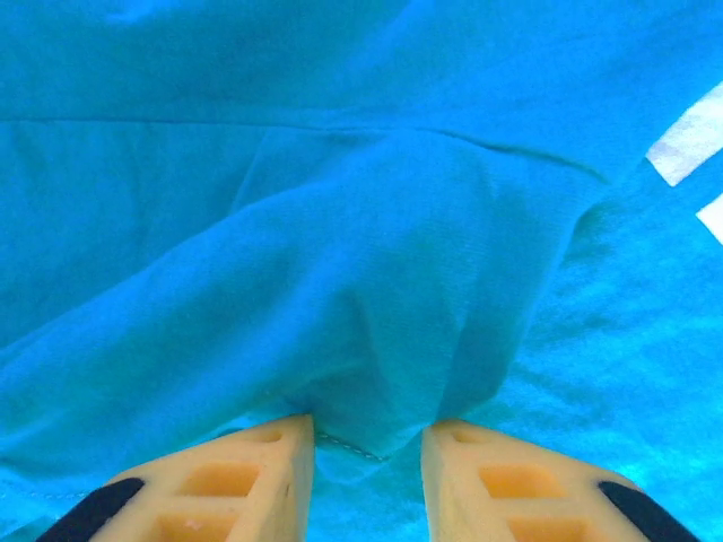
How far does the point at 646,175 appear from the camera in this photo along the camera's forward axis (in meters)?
0.087

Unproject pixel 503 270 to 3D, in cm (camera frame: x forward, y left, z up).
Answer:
(8.5, -2.7, 0.0)

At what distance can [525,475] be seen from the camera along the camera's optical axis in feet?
0.231

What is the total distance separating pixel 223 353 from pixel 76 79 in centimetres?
7.3

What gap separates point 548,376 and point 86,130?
0.119 meters

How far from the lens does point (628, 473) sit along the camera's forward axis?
0.311 ft

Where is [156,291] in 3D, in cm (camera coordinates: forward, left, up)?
(9.1, 4.2, -0.4)

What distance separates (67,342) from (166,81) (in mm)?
63

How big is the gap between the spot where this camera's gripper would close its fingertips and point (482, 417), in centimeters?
2.5

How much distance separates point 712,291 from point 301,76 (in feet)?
0.310

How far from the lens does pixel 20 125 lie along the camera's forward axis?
0.104 meters

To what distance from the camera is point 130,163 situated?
10.3cm

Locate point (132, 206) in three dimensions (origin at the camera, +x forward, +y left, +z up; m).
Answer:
(0.103, 0.054, 0.015)

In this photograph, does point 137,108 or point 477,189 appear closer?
point 477,189

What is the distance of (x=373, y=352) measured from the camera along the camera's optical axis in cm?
8.8

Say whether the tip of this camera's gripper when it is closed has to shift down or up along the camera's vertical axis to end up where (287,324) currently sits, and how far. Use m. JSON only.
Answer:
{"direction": "up", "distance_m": 0.019}

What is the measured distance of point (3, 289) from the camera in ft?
0.349

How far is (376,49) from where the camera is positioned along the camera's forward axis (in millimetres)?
90

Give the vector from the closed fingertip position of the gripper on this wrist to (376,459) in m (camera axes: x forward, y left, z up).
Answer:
(0.001, -0.002, -0.011)

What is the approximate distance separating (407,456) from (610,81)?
0.286 ft

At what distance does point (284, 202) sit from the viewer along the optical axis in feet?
0.293

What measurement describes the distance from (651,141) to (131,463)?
0.410ft

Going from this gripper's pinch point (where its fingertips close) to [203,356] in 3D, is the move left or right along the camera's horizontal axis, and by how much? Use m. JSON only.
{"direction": "left", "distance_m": 0.034}
